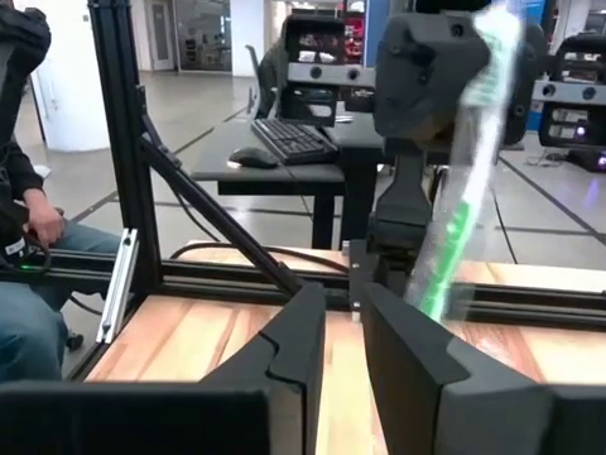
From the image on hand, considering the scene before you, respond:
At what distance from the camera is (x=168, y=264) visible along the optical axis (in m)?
0.64

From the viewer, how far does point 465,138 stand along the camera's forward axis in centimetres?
15.7

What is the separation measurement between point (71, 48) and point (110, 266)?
3.69 metres

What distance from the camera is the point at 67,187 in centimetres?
314.8

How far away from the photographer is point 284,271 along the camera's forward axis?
0.58 metres

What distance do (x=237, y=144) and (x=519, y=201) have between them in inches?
121.80

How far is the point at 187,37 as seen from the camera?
18.321 feet

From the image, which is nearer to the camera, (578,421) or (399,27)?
(578,421)

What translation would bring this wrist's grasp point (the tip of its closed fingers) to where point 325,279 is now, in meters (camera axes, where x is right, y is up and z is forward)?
(0.023, -0.062, 0.520)

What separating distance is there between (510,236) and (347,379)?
109.29 inches

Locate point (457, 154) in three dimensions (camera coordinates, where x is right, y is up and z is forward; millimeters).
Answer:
(61, 28, 160)

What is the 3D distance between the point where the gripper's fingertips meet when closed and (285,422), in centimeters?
6.9

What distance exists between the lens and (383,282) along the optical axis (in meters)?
0.58

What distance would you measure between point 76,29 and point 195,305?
3.81 metres

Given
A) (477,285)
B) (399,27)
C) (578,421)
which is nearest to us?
(578,421)

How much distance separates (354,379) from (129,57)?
17.94 inches

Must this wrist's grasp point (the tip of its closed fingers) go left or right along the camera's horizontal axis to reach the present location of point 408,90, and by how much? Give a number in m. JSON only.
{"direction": "right", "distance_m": 0.041}

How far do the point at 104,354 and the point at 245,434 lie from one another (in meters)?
0.53

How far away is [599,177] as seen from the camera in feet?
13.62

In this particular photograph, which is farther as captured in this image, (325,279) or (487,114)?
(325,279)

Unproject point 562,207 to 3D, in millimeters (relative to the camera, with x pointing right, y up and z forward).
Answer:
(2162, 162, 3383)

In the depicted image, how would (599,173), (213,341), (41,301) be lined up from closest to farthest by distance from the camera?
(213,341)
(41,301)
(599,173)

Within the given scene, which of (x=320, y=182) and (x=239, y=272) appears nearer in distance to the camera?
(x=239, y=272)

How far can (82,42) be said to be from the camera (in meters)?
3.50

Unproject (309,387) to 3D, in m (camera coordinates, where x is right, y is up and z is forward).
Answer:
(0.001, -0.025, 0.064)

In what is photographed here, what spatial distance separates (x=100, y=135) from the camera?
381.7cm

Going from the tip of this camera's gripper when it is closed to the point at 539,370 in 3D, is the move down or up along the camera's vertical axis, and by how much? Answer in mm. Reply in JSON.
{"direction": "down", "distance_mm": 156}
